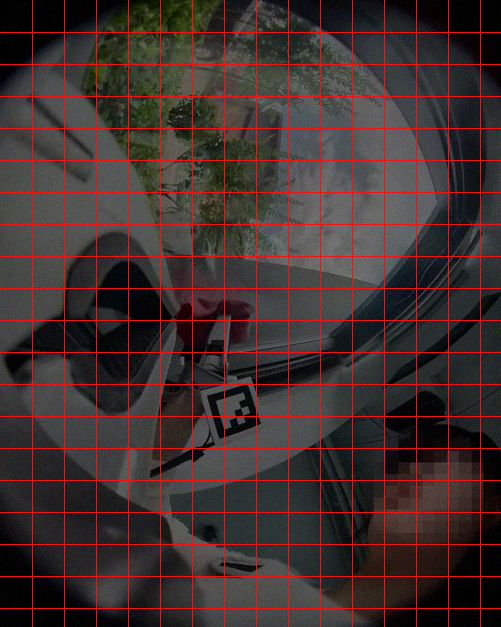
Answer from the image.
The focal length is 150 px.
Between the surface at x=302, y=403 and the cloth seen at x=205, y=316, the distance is 0.481 m.
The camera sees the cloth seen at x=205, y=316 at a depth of 0.240 m.
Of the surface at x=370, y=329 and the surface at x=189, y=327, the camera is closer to the surface at x=189, y=327.
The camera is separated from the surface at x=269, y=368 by 0.461 m.
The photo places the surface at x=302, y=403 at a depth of 0.474 m.
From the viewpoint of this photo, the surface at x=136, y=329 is 0.087 m away.
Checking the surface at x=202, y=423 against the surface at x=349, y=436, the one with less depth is the surface at x=202, y=423.
